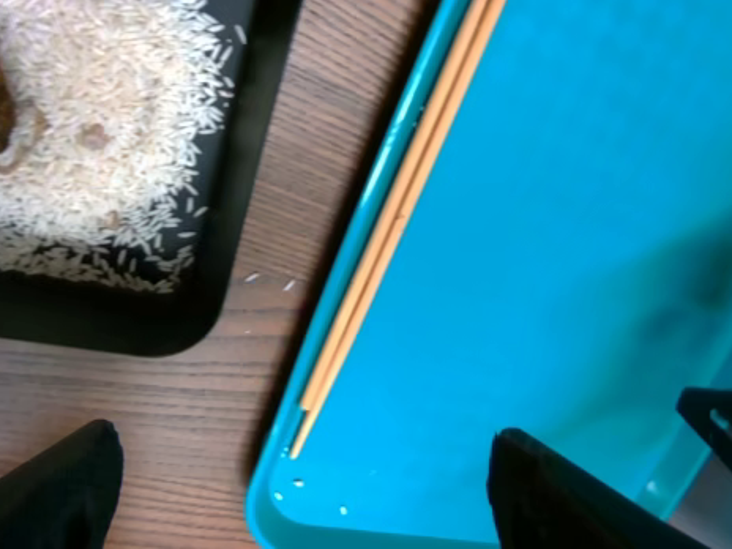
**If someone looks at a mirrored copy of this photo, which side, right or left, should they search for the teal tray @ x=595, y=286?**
left

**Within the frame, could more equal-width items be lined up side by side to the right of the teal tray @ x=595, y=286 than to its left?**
no

